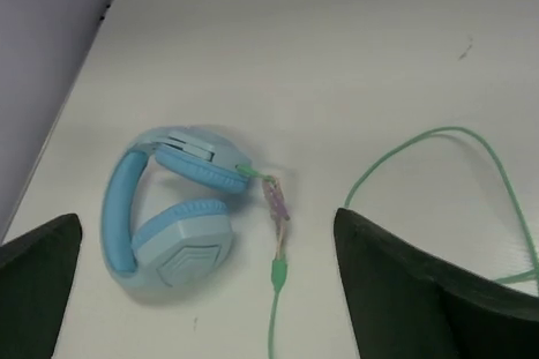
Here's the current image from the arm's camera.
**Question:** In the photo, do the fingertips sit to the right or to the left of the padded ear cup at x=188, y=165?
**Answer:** right

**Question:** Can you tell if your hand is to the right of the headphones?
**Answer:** yes

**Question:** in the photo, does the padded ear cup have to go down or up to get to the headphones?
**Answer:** down

